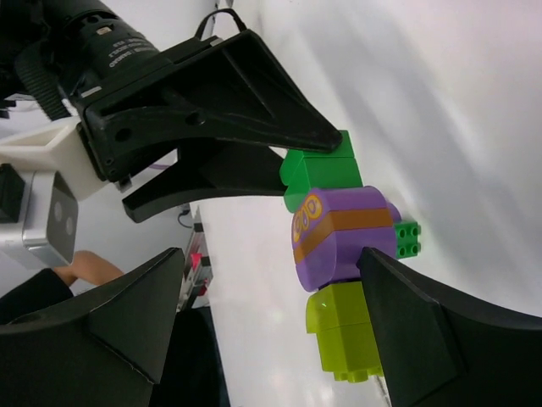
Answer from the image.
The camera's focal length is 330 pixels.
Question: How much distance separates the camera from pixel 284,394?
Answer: 55.2 centimeters.

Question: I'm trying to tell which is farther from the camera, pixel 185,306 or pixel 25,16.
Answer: My answer is pixel 185,306.

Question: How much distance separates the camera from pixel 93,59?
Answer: Somewhere near 18.3 centimeters.

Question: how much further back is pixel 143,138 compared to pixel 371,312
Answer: Depth difference is 2.3 centimeters.

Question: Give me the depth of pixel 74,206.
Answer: Pixel 74,206 sits about 18.7 centimeters away.

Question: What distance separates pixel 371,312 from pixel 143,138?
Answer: Just about 12.8 centimeters.

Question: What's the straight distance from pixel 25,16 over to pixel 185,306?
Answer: approx 107.7 centimeters

